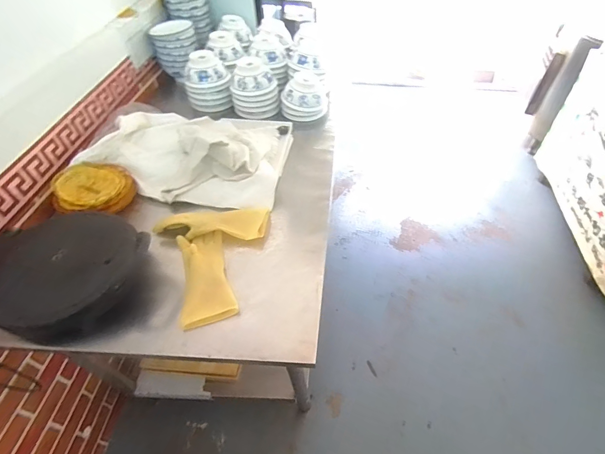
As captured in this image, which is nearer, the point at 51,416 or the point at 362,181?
the point at 51,416

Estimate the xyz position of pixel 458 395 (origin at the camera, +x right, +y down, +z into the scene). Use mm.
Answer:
(634, 681, 1309)

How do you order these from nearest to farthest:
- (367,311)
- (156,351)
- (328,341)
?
(156,351), (328,341), (367,311)

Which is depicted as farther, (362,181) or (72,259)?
(362,181)

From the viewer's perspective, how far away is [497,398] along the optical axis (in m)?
1.278

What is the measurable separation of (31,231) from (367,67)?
7.805 feet

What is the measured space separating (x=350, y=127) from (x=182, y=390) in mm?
1824

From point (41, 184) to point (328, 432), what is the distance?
1243 mm

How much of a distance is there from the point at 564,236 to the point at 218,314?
75.14 inches

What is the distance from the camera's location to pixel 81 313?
0.754m

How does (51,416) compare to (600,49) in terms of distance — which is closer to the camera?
(51,416)

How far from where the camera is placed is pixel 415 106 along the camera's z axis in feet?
8.434

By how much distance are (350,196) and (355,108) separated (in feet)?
2.418

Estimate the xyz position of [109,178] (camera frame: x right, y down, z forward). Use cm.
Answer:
(-54.5, -13.8, 103.5)

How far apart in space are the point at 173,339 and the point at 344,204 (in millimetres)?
1395

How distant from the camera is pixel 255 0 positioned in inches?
58.72

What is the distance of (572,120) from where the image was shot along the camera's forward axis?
1713mm

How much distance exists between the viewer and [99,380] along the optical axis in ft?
4.133

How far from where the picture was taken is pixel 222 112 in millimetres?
1394

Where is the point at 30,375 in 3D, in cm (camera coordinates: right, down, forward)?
(-72.2, 39.9, 99.5)

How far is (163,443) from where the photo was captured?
1.291 m

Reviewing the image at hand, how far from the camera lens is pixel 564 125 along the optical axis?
1776 millimetres

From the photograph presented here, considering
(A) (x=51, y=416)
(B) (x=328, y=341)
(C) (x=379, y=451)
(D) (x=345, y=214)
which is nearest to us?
(A) (x=51, y=416)
